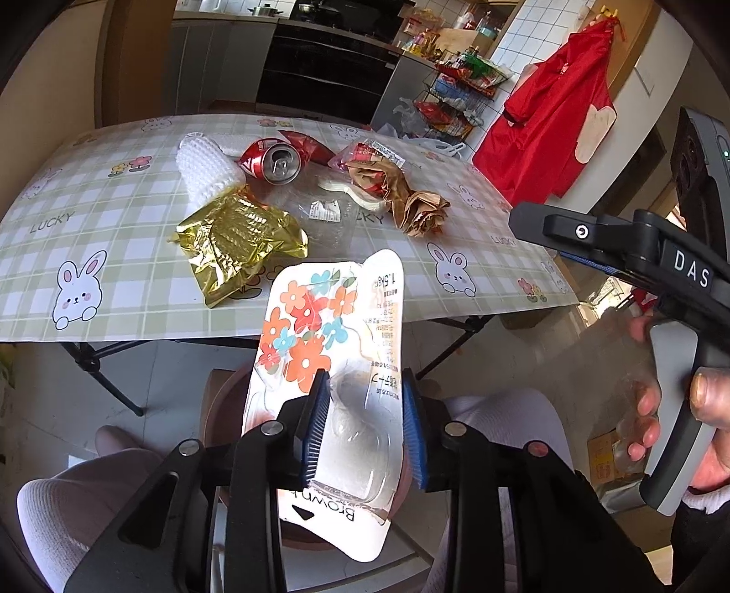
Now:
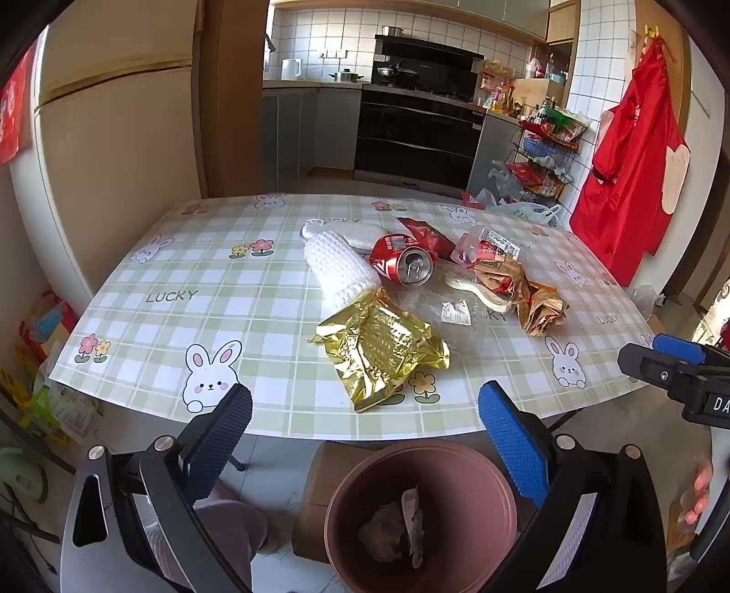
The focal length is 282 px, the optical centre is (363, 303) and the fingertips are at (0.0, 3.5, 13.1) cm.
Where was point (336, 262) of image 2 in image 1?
[203, 164]
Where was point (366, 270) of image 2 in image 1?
[230, 168]
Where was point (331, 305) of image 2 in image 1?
[194, 205]
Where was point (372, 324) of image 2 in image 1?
[228, 215]
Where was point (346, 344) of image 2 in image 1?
[200, 236]
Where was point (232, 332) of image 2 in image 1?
[100, 243]
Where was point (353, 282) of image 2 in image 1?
[216, 179]
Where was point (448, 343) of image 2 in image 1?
[309, 234]
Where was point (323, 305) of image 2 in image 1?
[187, 207]
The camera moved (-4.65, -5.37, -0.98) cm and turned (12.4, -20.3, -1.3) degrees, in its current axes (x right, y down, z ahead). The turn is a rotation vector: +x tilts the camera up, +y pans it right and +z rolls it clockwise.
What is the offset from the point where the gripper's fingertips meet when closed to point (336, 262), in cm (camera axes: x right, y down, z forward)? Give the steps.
Same point in image 1: (203, 164)
Lens distortion: too large to triangulate
Estimated depth ≈ 36.8 cm
Right of the camera = (x − centre x) × depth ÷ focal length = (336 − 363) × 36.8 ÷ 282 = -3.5 cm
Down from the camera = (y − centre y) × depth ÷ focal length = (262 − 303) × 36.8 ÷ 282 = -5.4 cm
From the fingertips = (right, down, depth) − fingertips = (-3.5, -5.4, 36.8) − (0.0, 3.5, 13.1) = (-3.5, -8.9, 23.7) cm
Between the fingers? no
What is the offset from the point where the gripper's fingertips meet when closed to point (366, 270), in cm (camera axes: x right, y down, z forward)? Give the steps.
Same point in image 1: (230, 168)
Lens distortion: too large to triangulate
Estimated depth ≈ 35.8 cm
Right of the camera = (x − centre x) × depth ÷ focal length = (366 − 363) × 35.8 ÷ 282 = 0.4 cm
Down from the camera = (y − centre y) × depth ÷ focal length = (270 − 303) × 35.8 ÷ 282 = -4.2 cm
From the fingertips = (right, down, depth) − fingertips = (0.4, -4.2, 35.8) − (0.0, 3.5, 13.1) = (0.4, -7.7, 22.7) cm
Between the fingers? no
